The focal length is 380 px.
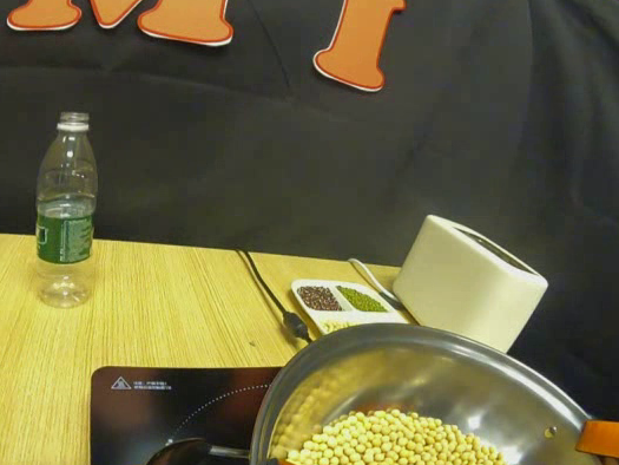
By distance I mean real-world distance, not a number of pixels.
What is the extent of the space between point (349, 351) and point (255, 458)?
12.2 centimetres

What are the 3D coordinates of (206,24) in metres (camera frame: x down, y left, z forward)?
(-0.393, 0.134, 0.517)

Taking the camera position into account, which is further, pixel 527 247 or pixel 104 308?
pixel 527 247

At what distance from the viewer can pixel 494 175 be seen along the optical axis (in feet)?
2.943

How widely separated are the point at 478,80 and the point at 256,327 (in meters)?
0.781

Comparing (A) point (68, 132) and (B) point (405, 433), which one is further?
(A) point (68, 132)

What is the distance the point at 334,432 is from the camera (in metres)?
0.212

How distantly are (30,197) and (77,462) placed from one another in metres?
0.521

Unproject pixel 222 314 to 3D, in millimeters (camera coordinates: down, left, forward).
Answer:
(109, 101, 422)

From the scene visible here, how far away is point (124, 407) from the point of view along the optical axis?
0.189 metres

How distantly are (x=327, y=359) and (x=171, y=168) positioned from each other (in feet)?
1.637

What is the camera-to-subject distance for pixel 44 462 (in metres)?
0.158

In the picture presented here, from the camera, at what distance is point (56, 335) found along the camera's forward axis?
0.288 meters

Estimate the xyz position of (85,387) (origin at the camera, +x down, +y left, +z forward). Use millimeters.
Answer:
(143, 178, 242)

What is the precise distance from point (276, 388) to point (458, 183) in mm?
826

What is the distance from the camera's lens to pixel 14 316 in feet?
0.939

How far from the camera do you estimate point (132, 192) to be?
583 millimetres

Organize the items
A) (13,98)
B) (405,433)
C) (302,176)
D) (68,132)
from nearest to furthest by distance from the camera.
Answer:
1. (405,433)
2. (68,132)
3. (13,98)
4. (302,176)

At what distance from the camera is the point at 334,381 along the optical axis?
22.1 cm

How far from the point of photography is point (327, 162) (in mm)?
710

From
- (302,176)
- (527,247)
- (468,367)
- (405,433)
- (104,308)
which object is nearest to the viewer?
(405,433)

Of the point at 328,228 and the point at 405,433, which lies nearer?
the point at 405,433

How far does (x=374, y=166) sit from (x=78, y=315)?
0.620 m
